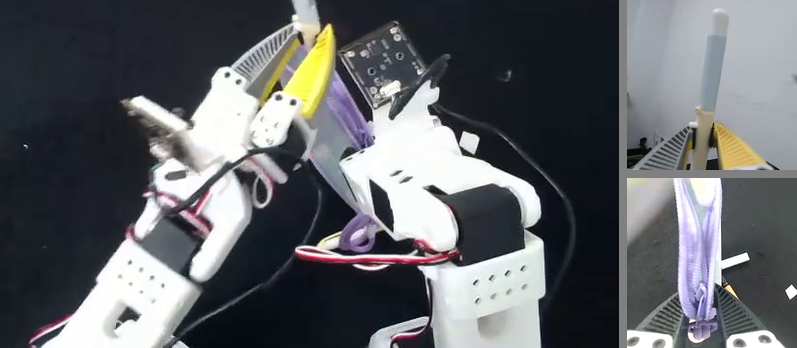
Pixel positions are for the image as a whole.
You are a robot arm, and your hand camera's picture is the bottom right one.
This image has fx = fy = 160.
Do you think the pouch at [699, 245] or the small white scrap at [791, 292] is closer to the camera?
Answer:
the pouch
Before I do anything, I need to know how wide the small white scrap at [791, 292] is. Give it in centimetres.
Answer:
2.3 cm
